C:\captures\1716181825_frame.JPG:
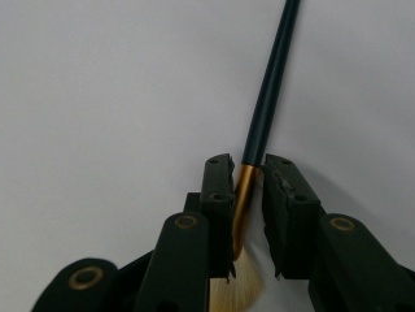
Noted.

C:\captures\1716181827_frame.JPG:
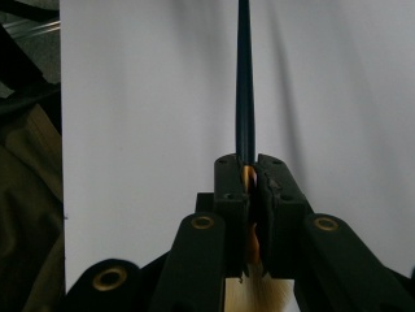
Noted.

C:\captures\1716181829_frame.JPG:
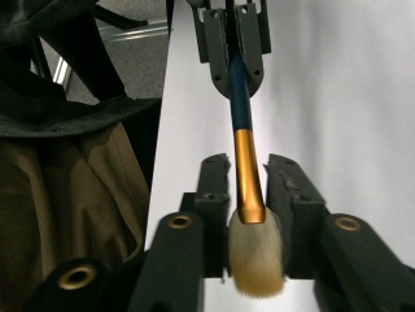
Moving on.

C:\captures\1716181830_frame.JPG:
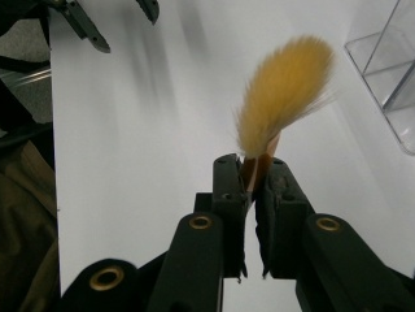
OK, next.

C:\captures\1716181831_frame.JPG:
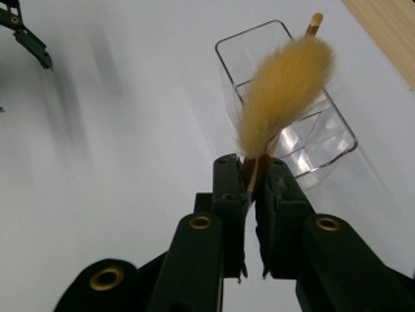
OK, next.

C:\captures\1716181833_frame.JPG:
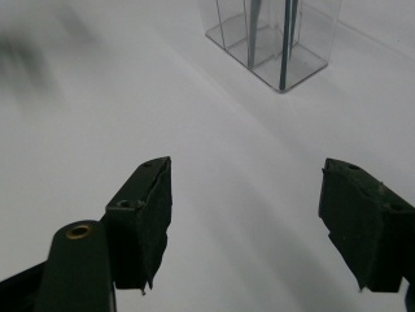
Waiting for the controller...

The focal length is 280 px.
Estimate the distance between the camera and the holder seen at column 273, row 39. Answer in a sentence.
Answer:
The holder seen at column 273, row 39 sits about 20.8 cm away.
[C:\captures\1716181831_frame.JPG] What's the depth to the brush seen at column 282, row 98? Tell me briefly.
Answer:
Maybe 7.6 cm.
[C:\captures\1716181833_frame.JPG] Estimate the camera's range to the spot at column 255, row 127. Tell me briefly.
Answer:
Looks like 22.7 cm.
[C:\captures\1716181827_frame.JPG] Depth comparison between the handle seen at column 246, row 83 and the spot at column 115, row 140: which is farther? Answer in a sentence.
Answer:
The spot at column 115, row 140, it's more distant.
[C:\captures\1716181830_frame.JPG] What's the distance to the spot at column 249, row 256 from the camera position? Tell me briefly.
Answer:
Approximately 21.5 cm.
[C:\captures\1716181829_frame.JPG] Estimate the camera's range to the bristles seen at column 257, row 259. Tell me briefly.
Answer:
About 7.3 cm from the camera.
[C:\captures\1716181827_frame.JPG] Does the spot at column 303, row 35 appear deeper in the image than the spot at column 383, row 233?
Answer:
yes
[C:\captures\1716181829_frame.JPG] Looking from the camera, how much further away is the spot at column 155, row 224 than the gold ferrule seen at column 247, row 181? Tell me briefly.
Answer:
By about 11.1 cm.
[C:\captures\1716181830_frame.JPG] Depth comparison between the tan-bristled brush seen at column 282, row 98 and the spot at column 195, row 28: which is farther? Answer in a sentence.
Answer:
The spot at column 195, row 28 is further.
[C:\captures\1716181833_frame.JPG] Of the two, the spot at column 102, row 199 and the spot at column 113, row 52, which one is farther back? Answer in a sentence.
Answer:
The spot at column 113, row 52 is further away.
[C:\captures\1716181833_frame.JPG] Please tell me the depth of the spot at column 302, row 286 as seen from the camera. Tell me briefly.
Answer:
16.0 cm from the camera.
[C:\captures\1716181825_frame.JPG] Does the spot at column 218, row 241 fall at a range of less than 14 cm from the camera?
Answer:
yes
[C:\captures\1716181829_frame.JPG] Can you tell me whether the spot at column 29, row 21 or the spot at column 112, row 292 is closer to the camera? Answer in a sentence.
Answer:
The spot at column 112, row 292 is the nearer one.
